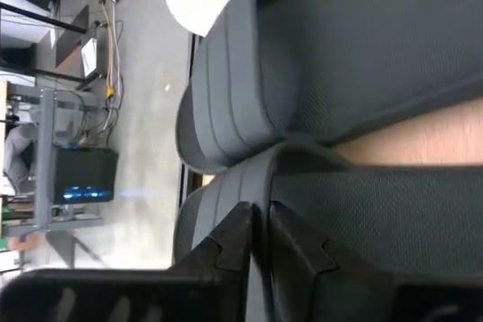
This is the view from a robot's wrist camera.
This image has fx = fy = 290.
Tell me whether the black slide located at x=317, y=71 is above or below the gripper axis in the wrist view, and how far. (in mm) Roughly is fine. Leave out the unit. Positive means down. -50
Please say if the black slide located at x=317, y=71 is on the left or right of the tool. right
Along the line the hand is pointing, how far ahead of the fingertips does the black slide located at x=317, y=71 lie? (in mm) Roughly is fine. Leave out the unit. 56
